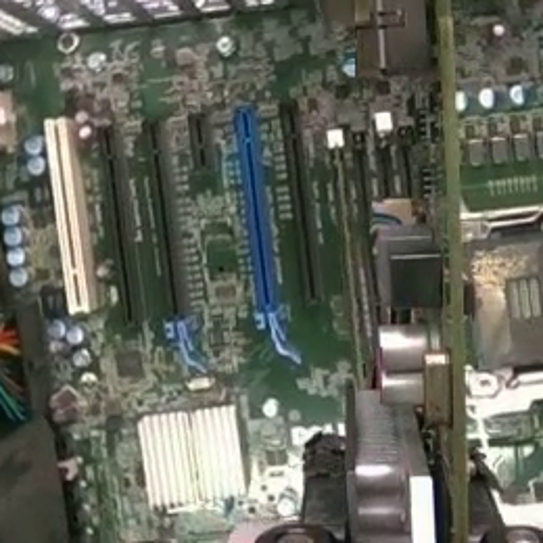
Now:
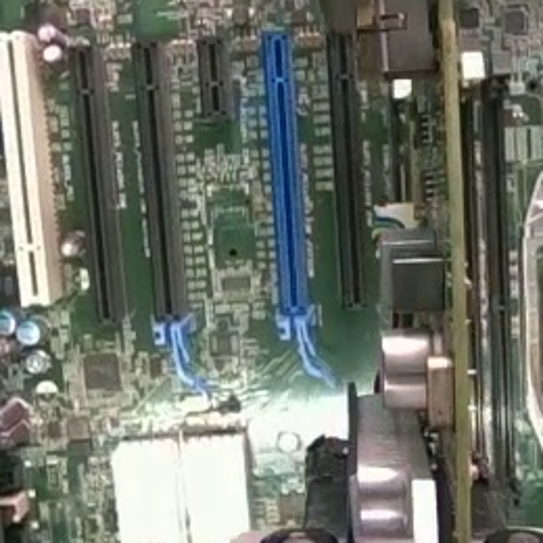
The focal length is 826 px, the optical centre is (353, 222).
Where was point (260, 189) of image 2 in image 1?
[238, 220]
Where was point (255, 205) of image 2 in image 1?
[236, 233]
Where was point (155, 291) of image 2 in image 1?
[165, 300]
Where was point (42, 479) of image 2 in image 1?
[87, 447]
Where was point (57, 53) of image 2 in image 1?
[88, 131]
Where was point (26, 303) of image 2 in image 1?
[72, 312]
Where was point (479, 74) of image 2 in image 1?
[389, 126]
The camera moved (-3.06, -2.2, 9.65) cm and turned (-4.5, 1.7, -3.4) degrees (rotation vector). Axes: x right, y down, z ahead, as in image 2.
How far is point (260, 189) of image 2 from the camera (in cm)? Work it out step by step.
Same point in image 1: (238, 220)
Lens distortion: small
Corrected for the turn = (238, 220) rotated by (4.5, -1.7, 3.4) degrees = (215, 147)
Shift in x = 215 − 260 = -45 px
Pixels from centre = 215 − 353 = -138 px
Depth = (focal length × move right − pixels from centre × move ahead) ÷ shift = (826 × (-3.06) − (-138) × 9.65) ÷ (-45) = (-2527.56 − (-1331.7)) ÷ (-45) = -1195.86 ÷ (-45) = 26.6 cm
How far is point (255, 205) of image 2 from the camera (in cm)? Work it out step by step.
Same point in image 1: (236, 233)
Lens distortion: small
Corrected for the turn = (236, 233) rotated by (4.5, -1.7, 3.4) degrees = (212, 160)
Shift in y = 160 − 205 = -45 px
Pixels from centre = 160 − 222 = -62 px
Depth = (focal length × move down − pixels from centre × move ahead) ÷ shift = (826 × (-2.2) − (-62) × 9.65) ÷ (-45) = (-1817.2 − (-598.3)) ÷ (-45) = -1218.9 ÷ (-45) = 27.1 cm
